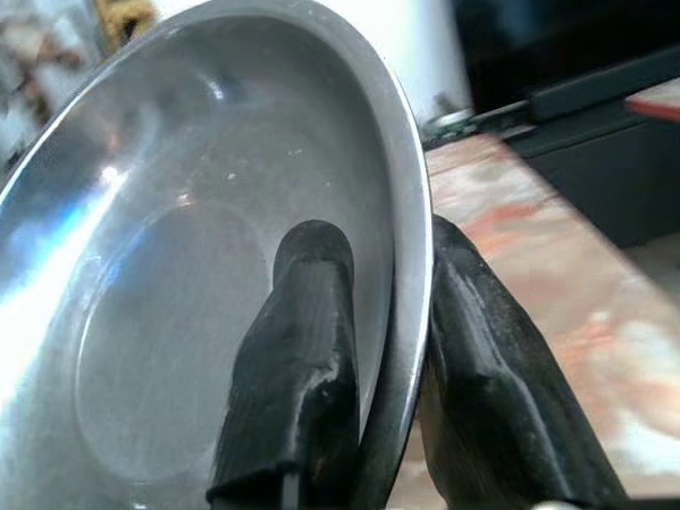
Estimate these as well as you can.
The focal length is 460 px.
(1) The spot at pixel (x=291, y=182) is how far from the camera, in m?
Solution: 0.14 m
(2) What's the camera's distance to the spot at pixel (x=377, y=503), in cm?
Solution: 6 cm
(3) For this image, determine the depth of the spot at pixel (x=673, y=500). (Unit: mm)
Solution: 60 mm
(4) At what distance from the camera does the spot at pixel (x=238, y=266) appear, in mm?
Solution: 138 mm
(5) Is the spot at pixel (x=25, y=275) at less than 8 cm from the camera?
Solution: no
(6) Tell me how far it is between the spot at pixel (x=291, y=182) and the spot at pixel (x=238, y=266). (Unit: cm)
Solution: 3 cm
